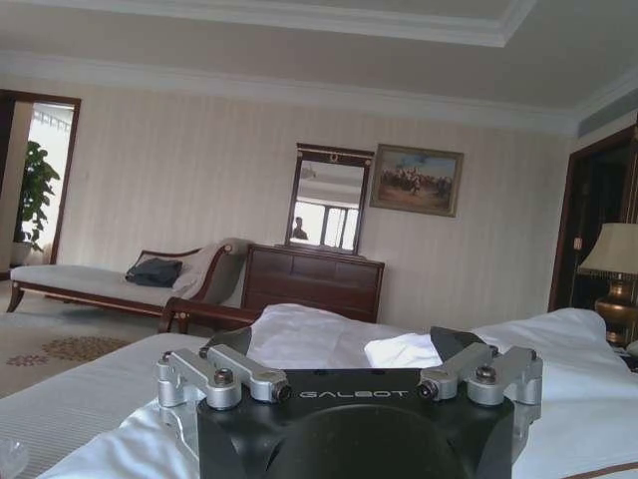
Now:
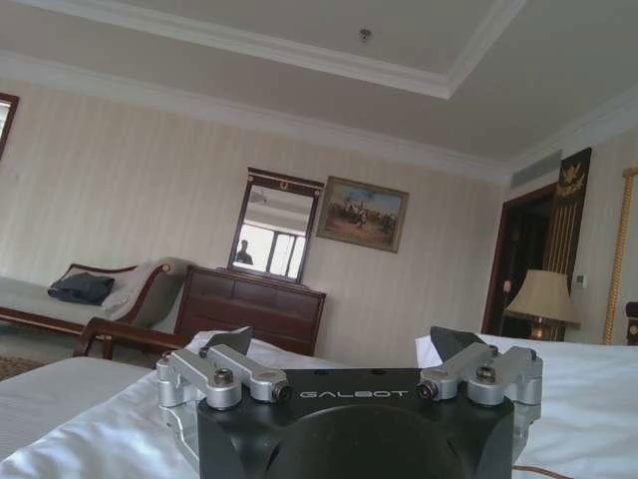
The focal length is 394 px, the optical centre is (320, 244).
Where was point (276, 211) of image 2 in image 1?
[328, 185]
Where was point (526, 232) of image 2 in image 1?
[598, 183]
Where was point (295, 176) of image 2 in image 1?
[344, 147]
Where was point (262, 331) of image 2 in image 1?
[324, 304]
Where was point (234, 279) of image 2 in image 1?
[293, 255]
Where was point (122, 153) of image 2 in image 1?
[176, 142]
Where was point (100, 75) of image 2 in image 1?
[149, 68]
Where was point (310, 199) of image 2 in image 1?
[361, 169]
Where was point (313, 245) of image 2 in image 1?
[367, 216]
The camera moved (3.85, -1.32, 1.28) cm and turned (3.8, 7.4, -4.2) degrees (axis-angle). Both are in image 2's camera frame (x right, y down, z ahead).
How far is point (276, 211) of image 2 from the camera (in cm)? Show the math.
Match in image 1: (328, 185)
Lens distortion: small
With the camera's turn undone = (328, 185) rotated by (-3.8, -7.4, 4.2) degrees = (280, 210)
Parallax in x = 280 - 276 = 4 px, too small to triangulate
Depth by eye: about 374.7 cm
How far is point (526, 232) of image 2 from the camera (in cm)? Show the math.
Match in image 1: (598, 183)
Lens distortion: small
With the camera's turn undone = (598, 183) rotated by (-3.8, -7.4, 4.2) degrees = (529, 230)
Parallax in x = 529 - 526 = 3 px, too small to triangulate
Depth by eye: about 366.6 cm
